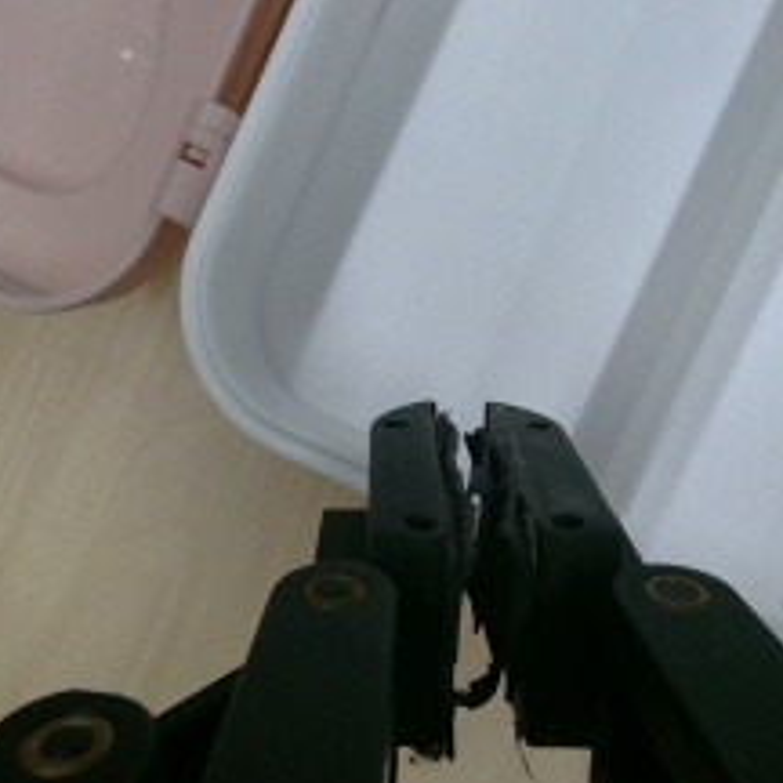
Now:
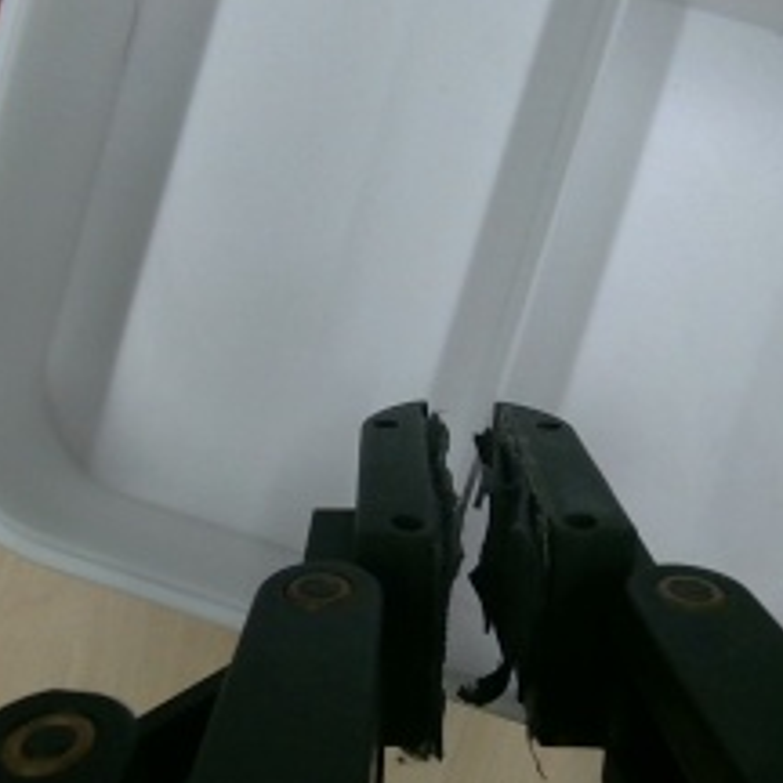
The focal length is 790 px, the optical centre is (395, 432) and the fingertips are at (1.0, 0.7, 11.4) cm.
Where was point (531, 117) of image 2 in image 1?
[734, 120]
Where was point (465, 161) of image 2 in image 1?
[669, 153]
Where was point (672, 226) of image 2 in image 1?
out of view
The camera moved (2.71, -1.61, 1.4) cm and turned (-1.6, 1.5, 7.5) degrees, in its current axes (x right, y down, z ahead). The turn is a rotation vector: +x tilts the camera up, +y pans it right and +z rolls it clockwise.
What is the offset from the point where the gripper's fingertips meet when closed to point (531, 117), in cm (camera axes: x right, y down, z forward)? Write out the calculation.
In image 1: (734, 120)
Lens distortion: small
Without the rotation = (734, 120) rotated by (1.6, -1.5, -7.5) degrees = (669, 57)
Shift in x = 669 − 531 = 138 px
Pixels from centre = 669 − 395 = 274 px
Depth = (focal length × move right − pixels from centre × move ahead) / shift = (790 × 2.71 − 274 × 1.4) / 138 = (2140.9 − 383.6) / 138 = 1757.3 / 138 = 12.7 cm
Right of the camera = (x − centre x) × depth / focal length = (531 − 395) × 12.7 / 790 = 2.2 cm
Down from the camera = (y − centre y) × depth / focal length = (117 − 432) × 12.7 / 790 = -5.1 cm
From the fingertips = (right, down, depth) − fingertips = (2.2, -5.1, 12.7) − (1.0, 0.7, 11.4) = (1.2, -5.8, 1.3) cm
Between the fingers? no
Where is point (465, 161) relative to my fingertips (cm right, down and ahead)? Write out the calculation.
In image 1: (669, 153)
Lens distortion: small
Without the rotation = (669, 153) rotated by (1.6, -1.5, -7.5) degrees = (609, 98)
Shift in x = 609 − 465 = 144 px
Pixels from centre = 609 − 395 = 214 px
Depth = (focal length × move right − pixels from centre × move ahead) / shift = (790 × 2.71 − 214 × 1.4) / 144 = (2140.9 − 299.6) / 144 = 1841.3 / 144 = 12.8 cm
Right of the camera = (x − centre x) × depth / focal length = (465 − 395) × 12.8 / 790 = 1.1 cm
Down from the camera = (y − centre y) × depth / focal length = (161 − 432) × 12.8 / 790 = -4.4 cm
From the fingertips = (right, down, depth) − fingertips = (1.1, -4.4, 12.8) − (1.0, 0.7, 11.4) = (0.1, -5.1, 1.4) cm
Between the fingers? no
